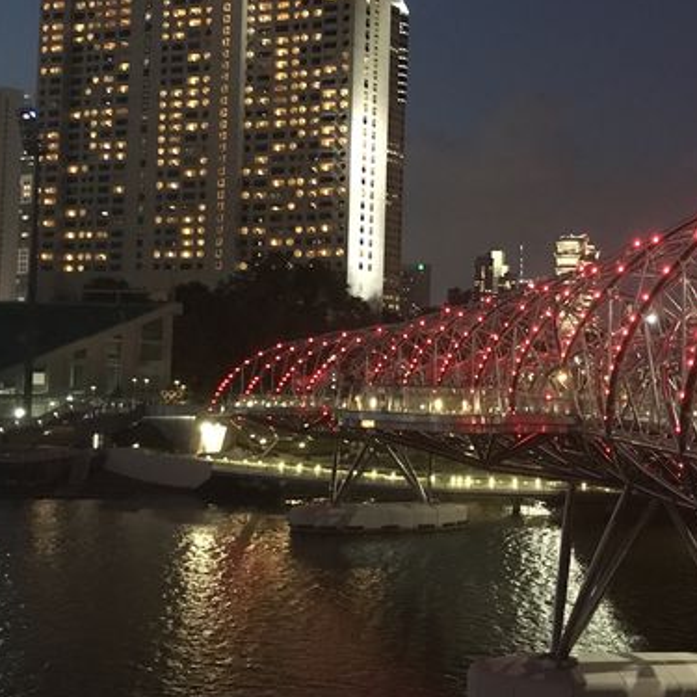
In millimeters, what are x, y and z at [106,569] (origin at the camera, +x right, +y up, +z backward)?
(-10500, -9638, -55964)

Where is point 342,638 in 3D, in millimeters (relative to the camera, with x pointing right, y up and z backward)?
(-168, -9841, -43118)

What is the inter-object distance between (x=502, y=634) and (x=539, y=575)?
1227cm

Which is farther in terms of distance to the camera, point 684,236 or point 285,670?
point 285,670

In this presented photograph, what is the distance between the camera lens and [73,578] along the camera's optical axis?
53.5 metres

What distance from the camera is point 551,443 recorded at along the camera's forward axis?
134ft

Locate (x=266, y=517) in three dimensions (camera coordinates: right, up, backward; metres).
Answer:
(-4.94, -10.30, -77.50)

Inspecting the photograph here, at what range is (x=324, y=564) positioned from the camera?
59.2m

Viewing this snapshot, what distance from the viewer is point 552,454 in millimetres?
42794

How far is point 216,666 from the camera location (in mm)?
39219

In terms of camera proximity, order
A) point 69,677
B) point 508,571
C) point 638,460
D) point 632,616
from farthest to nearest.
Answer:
point 508,571 > point 632,616 > point 69,677 > point 638,460

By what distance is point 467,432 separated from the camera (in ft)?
141

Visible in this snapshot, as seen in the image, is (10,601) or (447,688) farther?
(10,601)

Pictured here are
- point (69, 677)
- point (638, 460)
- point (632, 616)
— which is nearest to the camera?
point (638, 460)

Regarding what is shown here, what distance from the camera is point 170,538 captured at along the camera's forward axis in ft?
219

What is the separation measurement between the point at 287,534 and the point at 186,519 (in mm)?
7762

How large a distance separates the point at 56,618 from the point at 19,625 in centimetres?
161

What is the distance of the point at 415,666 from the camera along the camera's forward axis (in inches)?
1537

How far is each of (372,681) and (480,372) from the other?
29.8 m

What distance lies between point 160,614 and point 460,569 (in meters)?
15.5

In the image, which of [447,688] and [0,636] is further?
[0,636]

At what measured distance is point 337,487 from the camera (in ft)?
239

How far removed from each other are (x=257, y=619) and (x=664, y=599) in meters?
15.9
